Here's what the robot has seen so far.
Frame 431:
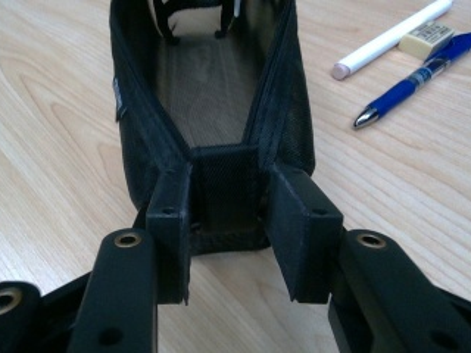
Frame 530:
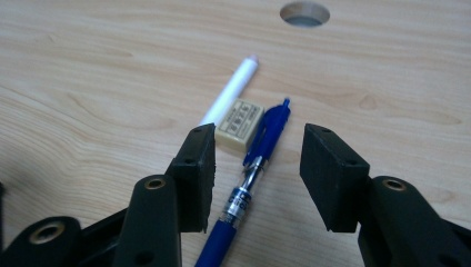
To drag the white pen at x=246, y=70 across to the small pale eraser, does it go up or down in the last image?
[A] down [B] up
A
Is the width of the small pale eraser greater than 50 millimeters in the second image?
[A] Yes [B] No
B
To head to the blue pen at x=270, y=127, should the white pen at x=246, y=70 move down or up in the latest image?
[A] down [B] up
A
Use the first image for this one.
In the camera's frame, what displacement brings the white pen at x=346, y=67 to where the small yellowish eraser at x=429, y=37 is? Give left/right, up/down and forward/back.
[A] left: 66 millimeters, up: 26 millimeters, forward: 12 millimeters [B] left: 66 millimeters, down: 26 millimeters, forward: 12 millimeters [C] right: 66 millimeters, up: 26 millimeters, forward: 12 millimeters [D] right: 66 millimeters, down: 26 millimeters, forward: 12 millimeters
C
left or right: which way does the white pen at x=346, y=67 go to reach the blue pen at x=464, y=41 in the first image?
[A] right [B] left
A
